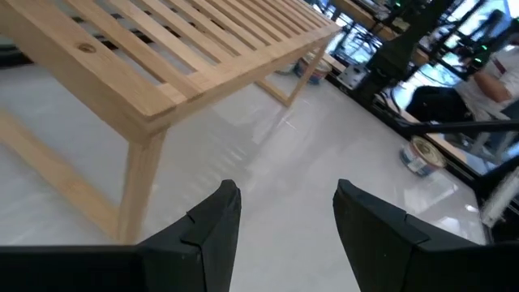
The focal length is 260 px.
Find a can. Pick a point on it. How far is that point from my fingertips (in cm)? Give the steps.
Where the fingertips would meet: pixel (286, 194), depth ≈ 11.0 cm
Can: pixel (420, 155), depth ≈ 54.6 cm
Ahead = object depth - fingertip depth = 54.6 - 11.0 = 43.6 cm
Right of the fingertips ≈ 32.2 cm
Down from the fingertips ≈ -0.5 cm
Straight-line distance = sqrt(ahead^2 + right^2 + down^2) = sqrt(43.6^2 + 32.2^2 + (-0.5)^2) = 54.2 cm
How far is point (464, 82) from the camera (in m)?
1.800
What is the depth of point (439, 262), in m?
0.050
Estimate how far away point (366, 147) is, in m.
0.552
